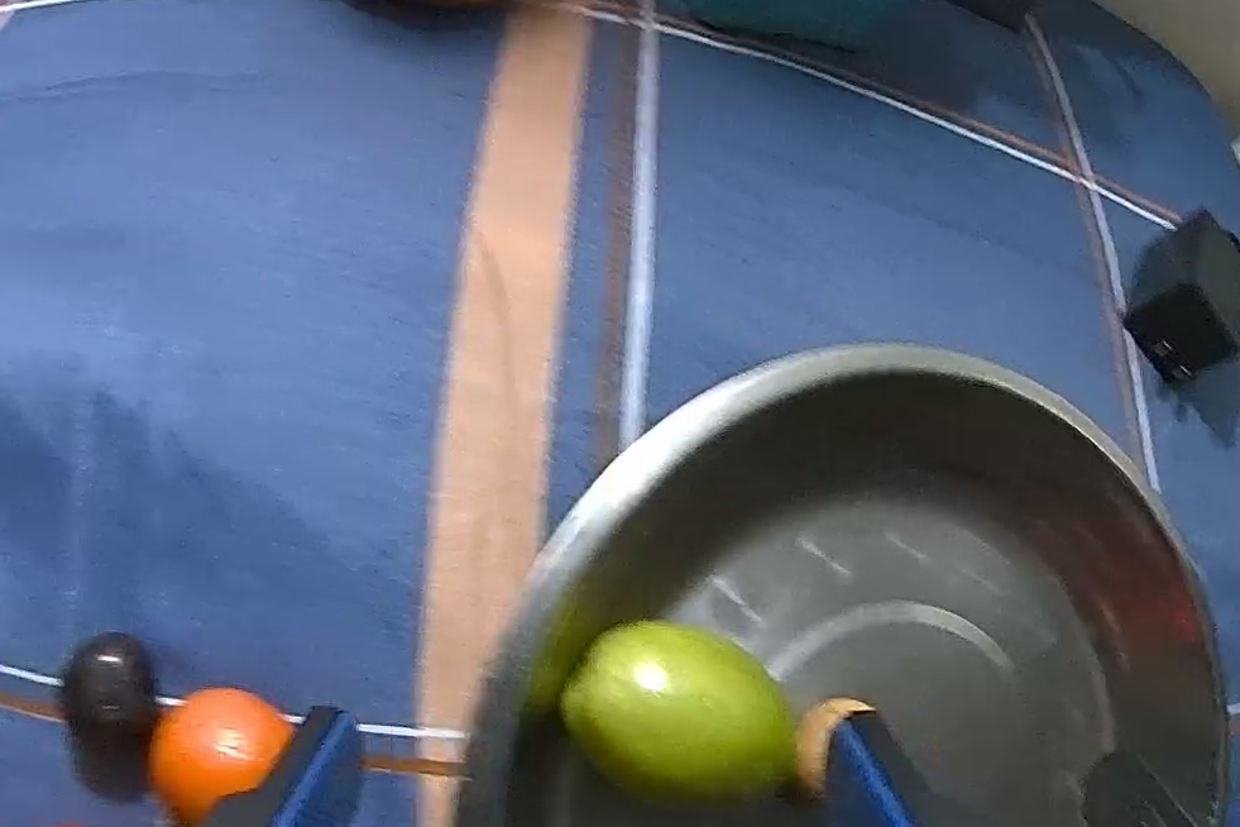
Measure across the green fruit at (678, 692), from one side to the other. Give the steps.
Real span ≈ 3.7 cm
Edges: (674, 798), (681, 625)
Apparent span = √((681 − 674)² + (798 − 625)²) = 173 px
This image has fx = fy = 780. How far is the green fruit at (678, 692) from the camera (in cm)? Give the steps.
Depth = focal length × real span ÷ apparent span = 780 × 3.7 ÷ 173 = 16.7 cm
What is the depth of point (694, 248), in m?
0.205
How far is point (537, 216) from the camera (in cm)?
19.7
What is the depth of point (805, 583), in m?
0.196
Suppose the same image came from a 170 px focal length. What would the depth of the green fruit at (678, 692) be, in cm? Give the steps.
Depth = focal length × real span ÷ apparent span = 170 × 3.7 ÷ 173 = 3.6 cm
